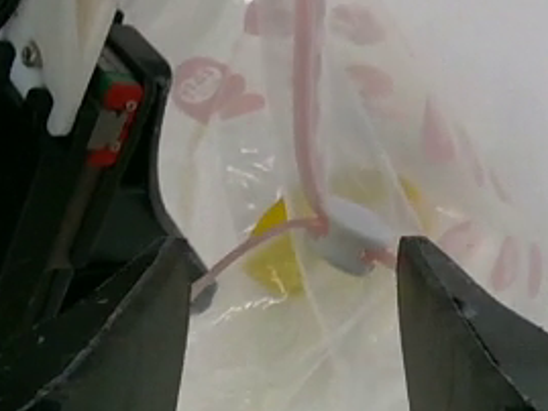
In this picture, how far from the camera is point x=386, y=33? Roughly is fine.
I'd say 48 centimetres.
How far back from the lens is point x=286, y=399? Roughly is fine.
That's 42 centimetres.
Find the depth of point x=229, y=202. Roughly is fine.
Approximately 46 centimetres.
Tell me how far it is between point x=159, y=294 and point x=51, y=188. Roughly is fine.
6 centimetres
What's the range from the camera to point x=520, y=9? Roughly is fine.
46 centimetres.
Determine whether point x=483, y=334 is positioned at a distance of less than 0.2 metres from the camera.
yes
